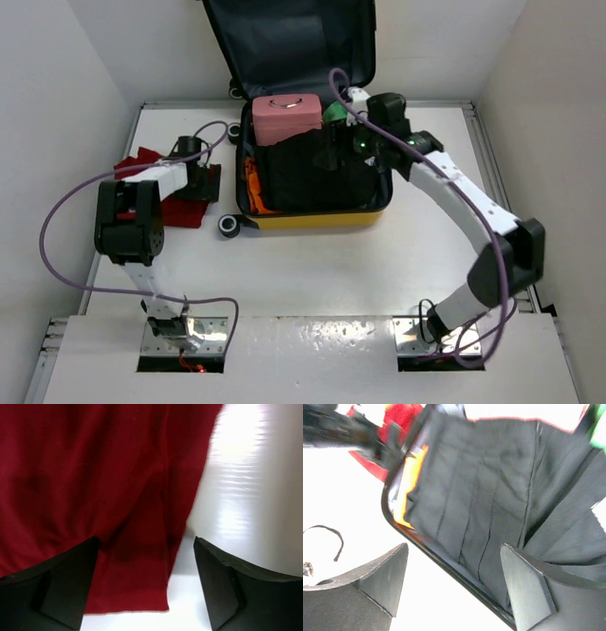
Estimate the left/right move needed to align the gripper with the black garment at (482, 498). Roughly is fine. From here, 4 centimetres to the right.
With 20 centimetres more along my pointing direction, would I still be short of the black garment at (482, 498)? No.
